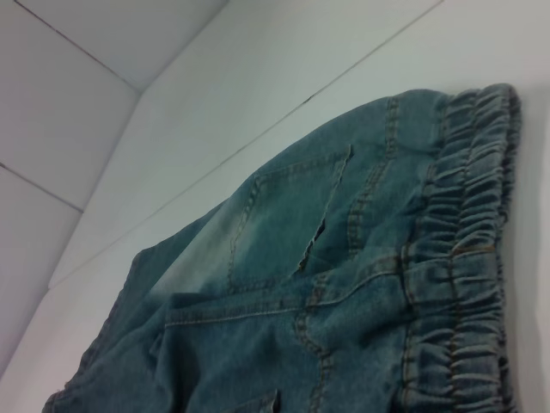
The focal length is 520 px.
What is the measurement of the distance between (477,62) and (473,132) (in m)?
0.079

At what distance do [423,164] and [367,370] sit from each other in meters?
0.124

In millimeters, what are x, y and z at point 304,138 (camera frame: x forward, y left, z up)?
(432, -20, 57)

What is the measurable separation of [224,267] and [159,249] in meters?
0.190

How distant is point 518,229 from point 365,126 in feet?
0.498

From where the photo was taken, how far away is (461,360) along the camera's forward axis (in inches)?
8.97

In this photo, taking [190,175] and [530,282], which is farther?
[190,175]

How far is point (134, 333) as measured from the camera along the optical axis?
0.445 m

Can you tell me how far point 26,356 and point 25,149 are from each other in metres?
0.432

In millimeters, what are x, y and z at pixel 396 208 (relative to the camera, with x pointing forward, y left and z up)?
(305, -68, -1)

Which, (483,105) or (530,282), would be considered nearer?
(530,282)

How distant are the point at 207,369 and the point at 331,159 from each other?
17.6cm

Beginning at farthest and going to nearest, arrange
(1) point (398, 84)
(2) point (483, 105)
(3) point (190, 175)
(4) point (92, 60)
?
(4) point (92, 60)
(3) point (190, 175)
(1) point (398, 84)
(2) point (483, 105)

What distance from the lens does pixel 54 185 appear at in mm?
1080

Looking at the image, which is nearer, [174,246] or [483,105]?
[483,105]

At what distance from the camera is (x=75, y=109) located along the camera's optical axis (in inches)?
45.98

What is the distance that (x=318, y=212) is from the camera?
1.222 ft

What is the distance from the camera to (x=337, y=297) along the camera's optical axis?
0.973ft

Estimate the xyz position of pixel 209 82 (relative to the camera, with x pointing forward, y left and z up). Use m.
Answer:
(0.887, 0.121, 0.213)

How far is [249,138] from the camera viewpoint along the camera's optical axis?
0.597 meters

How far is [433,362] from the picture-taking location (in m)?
0.237

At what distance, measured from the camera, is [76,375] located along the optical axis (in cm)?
57.9

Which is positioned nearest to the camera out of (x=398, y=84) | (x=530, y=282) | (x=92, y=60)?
(x=530, y=282)
